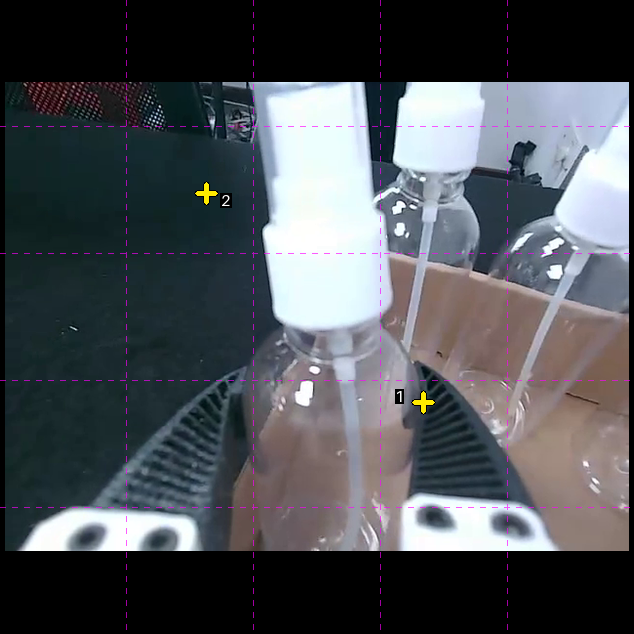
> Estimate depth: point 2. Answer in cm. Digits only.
28.6
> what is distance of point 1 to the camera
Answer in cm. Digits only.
10.7
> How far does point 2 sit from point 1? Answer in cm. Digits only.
22.5
